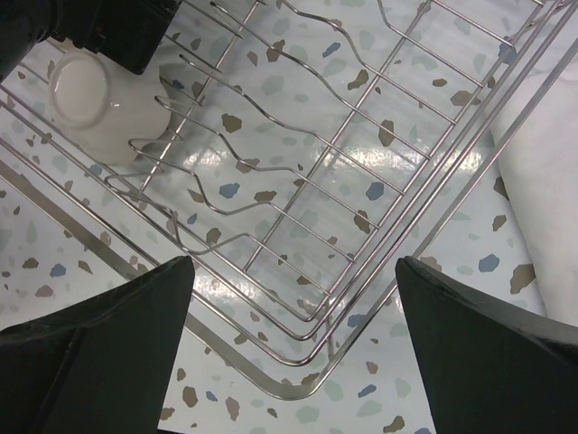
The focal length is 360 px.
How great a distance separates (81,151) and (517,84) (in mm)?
364

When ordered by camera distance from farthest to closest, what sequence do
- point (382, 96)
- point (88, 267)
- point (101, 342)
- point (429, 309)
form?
point (88, 267), point (382, 96), point (429, 309), point (101, 342)

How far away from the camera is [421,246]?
0.273m

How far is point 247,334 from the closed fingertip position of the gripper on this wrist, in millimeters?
147

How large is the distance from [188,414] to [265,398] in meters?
0.076

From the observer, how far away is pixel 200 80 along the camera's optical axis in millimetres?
305

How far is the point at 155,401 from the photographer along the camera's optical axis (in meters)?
0.113

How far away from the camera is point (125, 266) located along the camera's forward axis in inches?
12.73

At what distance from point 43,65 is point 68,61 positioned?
0.118m

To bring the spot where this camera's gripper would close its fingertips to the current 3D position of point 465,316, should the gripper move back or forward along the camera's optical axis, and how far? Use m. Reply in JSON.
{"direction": "back", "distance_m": 0.061}

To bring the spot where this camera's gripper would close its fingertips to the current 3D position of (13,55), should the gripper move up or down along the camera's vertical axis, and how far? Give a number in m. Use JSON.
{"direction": "up", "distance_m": 0.083}

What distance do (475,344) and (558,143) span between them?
0.209 metres

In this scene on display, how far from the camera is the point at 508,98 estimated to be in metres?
0.239

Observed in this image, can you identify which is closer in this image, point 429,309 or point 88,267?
point 429,309

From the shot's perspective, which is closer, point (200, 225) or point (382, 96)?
point (382, 96)

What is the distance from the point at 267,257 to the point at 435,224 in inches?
5.35

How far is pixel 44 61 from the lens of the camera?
334 mm

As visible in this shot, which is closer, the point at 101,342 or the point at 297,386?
the point at 101,342

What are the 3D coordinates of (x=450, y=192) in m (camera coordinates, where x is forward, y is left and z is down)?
(0.269, -0.117, -0.023)

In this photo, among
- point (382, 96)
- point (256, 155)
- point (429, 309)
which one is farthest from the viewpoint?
point (256, 155)

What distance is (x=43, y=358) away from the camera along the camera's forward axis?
0.212ft

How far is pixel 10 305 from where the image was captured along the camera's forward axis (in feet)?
1.148

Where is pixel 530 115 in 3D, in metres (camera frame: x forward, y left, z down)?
(0.230, -0.154, -0.070)

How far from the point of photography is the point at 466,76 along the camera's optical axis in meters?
0.263

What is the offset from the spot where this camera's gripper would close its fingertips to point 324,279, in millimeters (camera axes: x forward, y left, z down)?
(139, -25, 28)

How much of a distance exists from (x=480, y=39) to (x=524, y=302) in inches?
7.78

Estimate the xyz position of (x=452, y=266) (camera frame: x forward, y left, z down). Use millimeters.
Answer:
(269, -119, 33)
